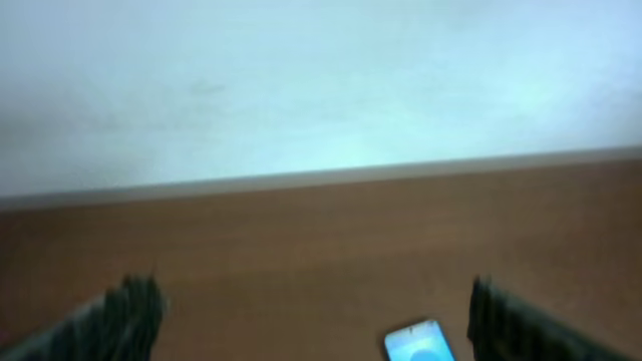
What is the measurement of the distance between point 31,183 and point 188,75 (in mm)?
293

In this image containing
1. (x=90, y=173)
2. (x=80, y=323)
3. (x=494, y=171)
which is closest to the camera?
(x=80, y=323)

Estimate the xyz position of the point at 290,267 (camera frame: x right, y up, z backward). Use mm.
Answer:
(-41, -113, -426)

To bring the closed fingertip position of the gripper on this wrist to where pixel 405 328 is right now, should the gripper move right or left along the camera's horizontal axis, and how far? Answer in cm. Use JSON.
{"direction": "right", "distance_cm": 10.2}

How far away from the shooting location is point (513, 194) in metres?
0.530

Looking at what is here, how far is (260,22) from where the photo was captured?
326 mm

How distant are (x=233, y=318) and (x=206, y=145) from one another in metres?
0.227

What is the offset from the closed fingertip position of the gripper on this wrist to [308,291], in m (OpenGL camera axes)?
(-0.015, -0.105, -0.315)

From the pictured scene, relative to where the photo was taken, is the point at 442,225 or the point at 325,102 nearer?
the point at 325,102

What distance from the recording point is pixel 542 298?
431 millimetres

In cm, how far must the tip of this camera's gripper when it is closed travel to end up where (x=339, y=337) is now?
32.3

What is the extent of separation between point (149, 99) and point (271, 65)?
14.7cm

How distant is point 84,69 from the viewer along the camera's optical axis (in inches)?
13.12

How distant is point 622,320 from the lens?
0.422 meters

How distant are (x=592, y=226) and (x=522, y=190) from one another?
0.112m

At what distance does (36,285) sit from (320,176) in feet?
1.270

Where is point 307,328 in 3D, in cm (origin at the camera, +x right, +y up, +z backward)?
(-1.7, -17.4, -38.4)

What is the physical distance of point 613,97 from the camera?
0.503m

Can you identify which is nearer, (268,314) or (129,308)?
(129,308)

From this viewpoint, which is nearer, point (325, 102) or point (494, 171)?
point (325, 102)

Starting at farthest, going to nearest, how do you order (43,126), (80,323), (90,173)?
(90,173), (43,126), (80,323)

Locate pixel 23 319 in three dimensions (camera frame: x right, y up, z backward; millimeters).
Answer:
(-335, -156, -363)

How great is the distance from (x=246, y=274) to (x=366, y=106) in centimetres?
27.1

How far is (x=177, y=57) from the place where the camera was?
1.116 feet

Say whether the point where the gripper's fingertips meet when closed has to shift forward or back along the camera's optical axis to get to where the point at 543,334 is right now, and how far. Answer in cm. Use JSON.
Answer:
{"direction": "back", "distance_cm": 2.8}

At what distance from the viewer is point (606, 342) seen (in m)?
0.404

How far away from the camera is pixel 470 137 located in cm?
53.1
